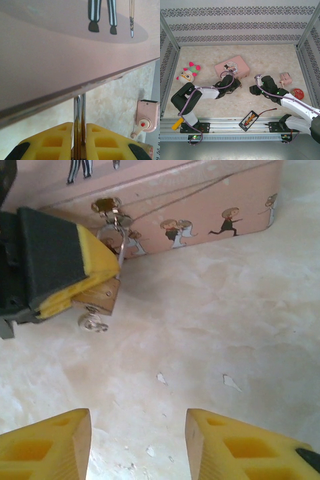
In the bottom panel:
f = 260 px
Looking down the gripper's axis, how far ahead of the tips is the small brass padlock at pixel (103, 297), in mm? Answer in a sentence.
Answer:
The forward distance from the fingertips along the gripper's pointing direction to the small brass padlock at pixel (103, 297) is 101 mm.
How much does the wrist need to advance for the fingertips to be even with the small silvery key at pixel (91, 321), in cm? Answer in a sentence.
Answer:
The forward distance from the fingertips along the gripper's pointing direction to the small silvery key at pixel (91, 321) is 9.7 cm.
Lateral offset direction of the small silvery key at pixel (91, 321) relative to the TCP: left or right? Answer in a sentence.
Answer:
Aligning the TCP with the small silvery key at pixel (91, 321) requires a shift to the left.
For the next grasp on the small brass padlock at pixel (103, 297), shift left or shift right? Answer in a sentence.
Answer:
Measured against the claw, the small brass padlock at pixel (103, 297) lies left.
